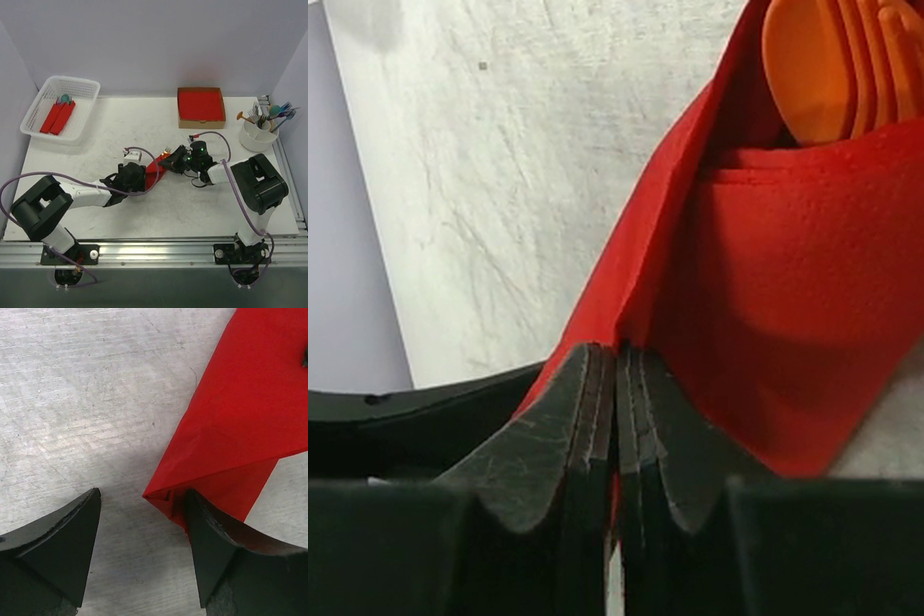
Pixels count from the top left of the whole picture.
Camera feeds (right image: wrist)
1. Give me the range from the camera to the point at (x=489, y=467).
84 millimeters
2. How far does the camera sit from the point at (x=616, y=81)?
212 millimeters
3. How far is the orange utensil at pixel (x=849, y=53) from the point at (x=403, y=168)?
441 millimeters
4. Let me know the depth of the point at (x=593, y=355).
133 millimeters
5. For this image, is the camera closer to the orange utensil at pixel (x=849, y=53) or not, when compared with the point at (x=453, y=419)? Return a boolean.
true
6. Depth check: which is nearer the camera, the point at (x=790, y=232) or the point at (x=763, y=473)?
the point at (x=763, y=473)
